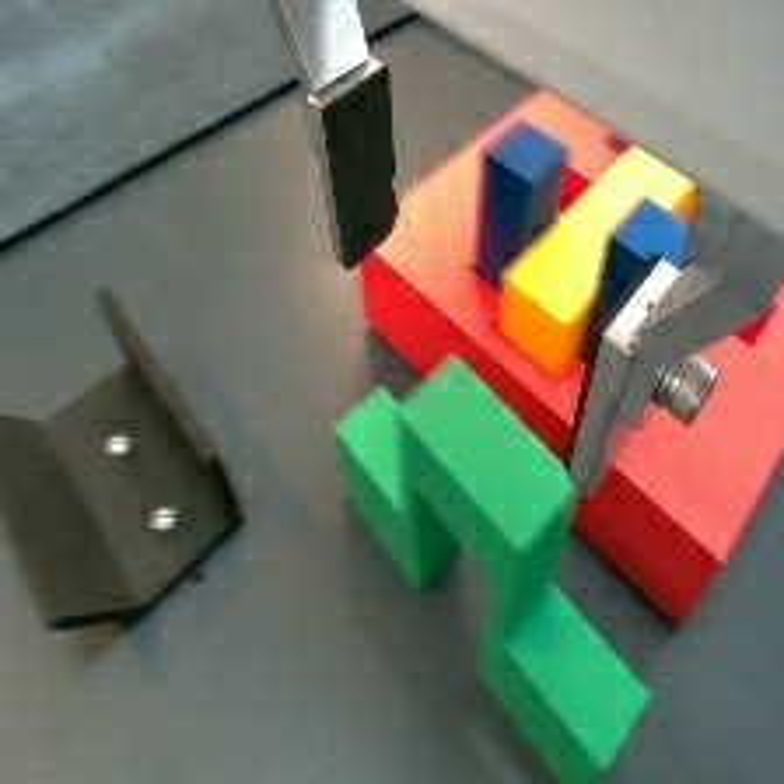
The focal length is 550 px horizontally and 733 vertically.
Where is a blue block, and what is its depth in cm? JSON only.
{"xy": [523, 173], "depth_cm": 25.1}
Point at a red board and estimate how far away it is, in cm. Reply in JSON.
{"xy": [680, 502], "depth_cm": 23.5}
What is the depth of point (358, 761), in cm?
23.8
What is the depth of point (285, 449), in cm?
31.3
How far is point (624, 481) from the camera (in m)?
0.244
